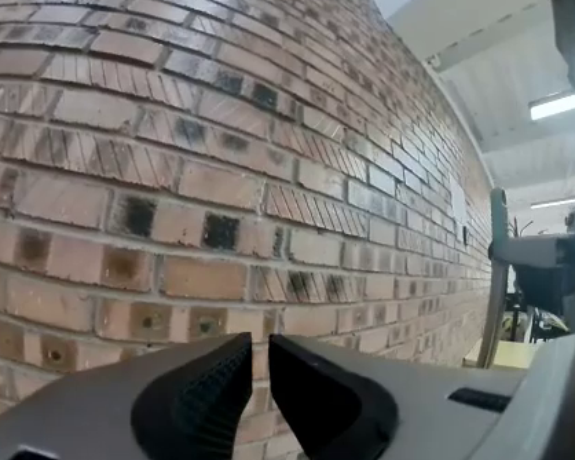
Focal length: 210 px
Of the spot at [233, 351] and the spot at [344, 171], which sits deeper in the scene? Answer in a sentence.
Answer: I'd go with the spot at [344, 171].
Of the spot at [367, 109] and the spot at [253, 80], which sits deeper in the scene? Answer in a sentence.
Answer: I'd go with the spot at [367, 109].
In this photo, does the spot at [194, 210] lie less than 56cm from the point the shot was taken from? Return a boolean.
Answer: true
From this vantage point, how far off is the spot at [149, 91]? Round it. Tell me briefly.
Answer: Depth: 21cm.
How far does the camera sit from the spot at [231, 149]? Round it. Tell me briefly.
Answer: 27cm or so.
